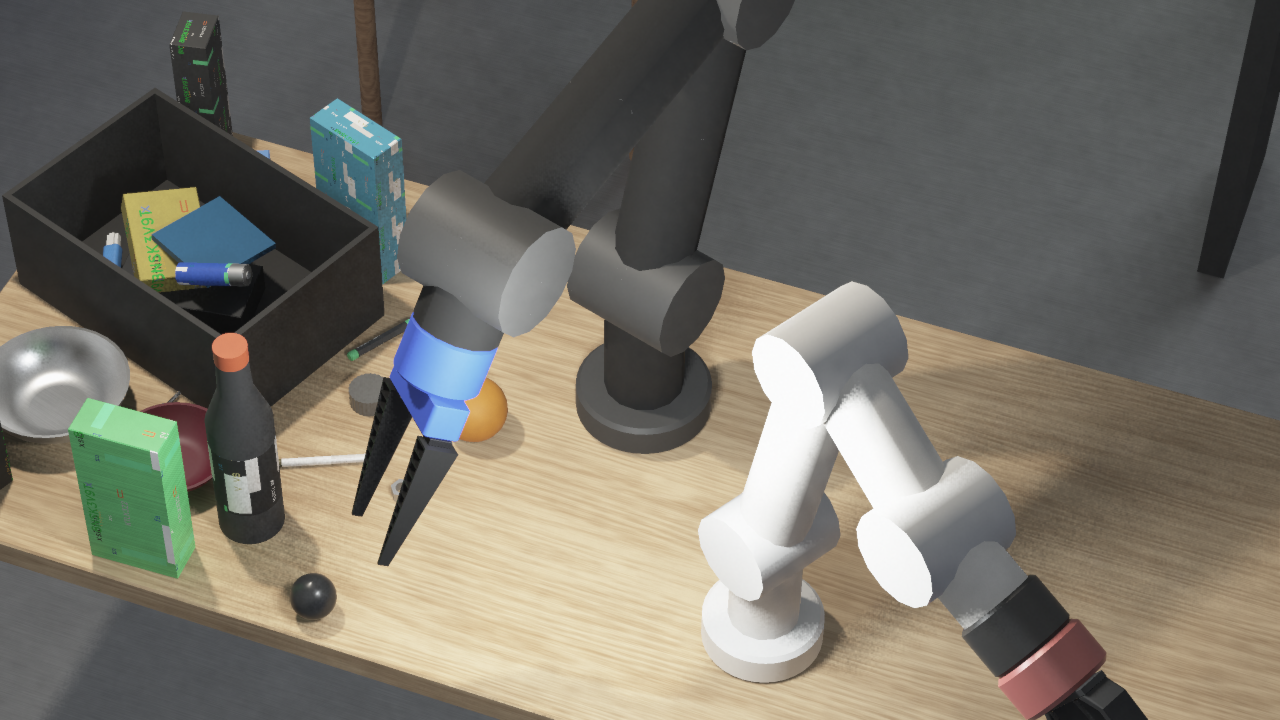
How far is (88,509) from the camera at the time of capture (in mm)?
2624

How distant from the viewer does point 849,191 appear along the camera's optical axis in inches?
161.97

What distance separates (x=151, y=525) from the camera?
2.611 m

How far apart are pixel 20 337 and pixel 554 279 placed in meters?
0.665

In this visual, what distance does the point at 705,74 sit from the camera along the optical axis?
8.288 feet

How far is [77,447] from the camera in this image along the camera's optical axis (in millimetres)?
2563

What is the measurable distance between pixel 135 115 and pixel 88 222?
0.387ft

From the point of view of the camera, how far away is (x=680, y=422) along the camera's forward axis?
2748mm

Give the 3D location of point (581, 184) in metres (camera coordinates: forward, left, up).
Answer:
(2.390, 0.047, 0.141)

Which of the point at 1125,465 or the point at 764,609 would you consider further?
the point at 1125,465

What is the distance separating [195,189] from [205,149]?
65 mm

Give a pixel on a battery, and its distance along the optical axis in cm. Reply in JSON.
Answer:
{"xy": [213, 274], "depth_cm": 276.5}

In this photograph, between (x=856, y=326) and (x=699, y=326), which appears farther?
(x=699, y=326)

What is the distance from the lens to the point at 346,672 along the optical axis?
3543 millimetres

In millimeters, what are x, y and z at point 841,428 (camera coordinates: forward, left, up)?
(2261, -153, -52)

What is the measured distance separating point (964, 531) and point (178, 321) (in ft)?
2.794

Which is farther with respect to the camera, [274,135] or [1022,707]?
[274,135]

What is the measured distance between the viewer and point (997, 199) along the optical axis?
410.7 cm
